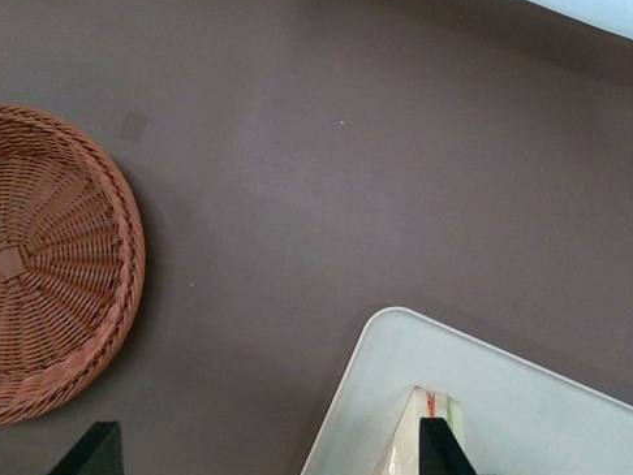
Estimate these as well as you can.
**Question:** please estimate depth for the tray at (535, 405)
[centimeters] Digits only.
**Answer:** 48.4

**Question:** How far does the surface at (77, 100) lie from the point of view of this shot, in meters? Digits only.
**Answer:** 0.523

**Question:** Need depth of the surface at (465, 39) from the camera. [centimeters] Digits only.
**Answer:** 52.3

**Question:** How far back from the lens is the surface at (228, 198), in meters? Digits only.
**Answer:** 0.510

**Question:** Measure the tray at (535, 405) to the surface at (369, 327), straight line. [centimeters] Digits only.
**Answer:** 17.5

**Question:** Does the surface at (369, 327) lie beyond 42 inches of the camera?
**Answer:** no

